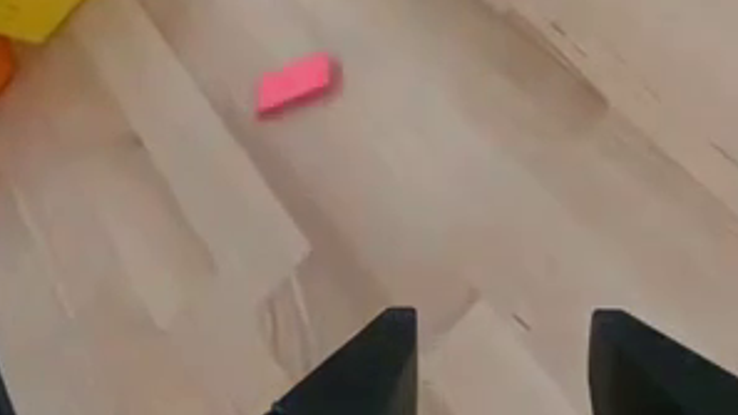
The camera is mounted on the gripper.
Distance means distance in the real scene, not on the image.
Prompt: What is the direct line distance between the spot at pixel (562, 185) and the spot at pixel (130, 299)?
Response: ~9.4 inches

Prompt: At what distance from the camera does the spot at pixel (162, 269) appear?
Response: ~16.9 inches

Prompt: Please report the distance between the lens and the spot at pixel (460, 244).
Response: ~13.4 inches

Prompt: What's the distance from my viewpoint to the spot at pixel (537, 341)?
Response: ~12.2 inches

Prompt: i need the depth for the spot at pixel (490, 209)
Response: ~13.3 inches

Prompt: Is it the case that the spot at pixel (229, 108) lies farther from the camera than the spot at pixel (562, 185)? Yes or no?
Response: Yes

